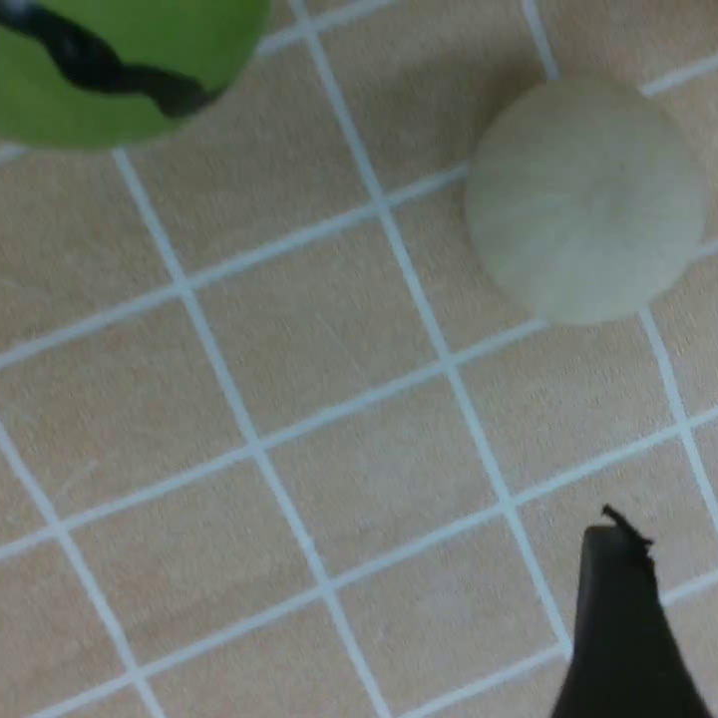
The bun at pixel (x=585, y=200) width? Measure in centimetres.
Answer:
5.6 cm
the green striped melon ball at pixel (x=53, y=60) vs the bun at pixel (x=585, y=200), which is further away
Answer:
the bun
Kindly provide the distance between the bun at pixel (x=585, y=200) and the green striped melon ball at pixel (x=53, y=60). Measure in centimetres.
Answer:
11.4 cm
